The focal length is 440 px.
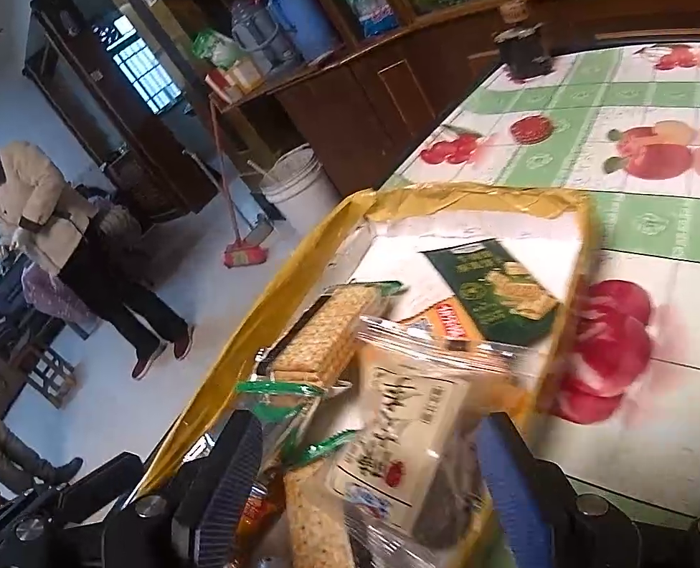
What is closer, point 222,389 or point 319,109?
point 222,389

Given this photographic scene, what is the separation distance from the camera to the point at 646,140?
276 millimetres

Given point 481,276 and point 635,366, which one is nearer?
point 635,366

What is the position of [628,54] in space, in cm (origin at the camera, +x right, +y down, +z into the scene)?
(31.5, -26.9, 38.3)

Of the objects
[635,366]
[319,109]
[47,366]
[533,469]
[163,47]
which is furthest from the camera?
[47,366]

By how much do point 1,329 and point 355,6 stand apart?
13.425ft

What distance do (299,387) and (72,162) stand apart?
480.1 centimetres

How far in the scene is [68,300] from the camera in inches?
108.11

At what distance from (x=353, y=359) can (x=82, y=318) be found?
3340 millimetres

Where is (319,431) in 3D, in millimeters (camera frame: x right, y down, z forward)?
(-18, 84, 244)

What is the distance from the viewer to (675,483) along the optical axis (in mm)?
127

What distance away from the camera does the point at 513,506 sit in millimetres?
82

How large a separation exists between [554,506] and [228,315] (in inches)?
81.42

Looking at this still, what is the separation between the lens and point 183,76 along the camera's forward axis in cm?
196.0

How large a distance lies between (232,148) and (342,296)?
7.212 feet

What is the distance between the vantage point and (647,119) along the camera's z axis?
0.956ft

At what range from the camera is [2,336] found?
320.1 cm

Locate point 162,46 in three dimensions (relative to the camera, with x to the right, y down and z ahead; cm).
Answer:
(-94.6, -120.1, 184.5)

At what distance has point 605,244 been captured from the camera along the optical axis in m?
0.233

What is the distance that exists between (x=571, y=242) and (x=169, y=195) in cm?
383.5

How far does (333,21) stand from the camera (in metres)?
1.366

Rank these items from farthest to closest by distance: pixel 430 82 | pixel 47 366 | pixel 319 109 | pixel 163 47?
1. pixel 47 366
2. pixel 163 47
3. pixel 319 109
4. pixel 430 82

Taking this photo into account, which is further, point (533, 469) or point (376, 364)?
point (376, 364)
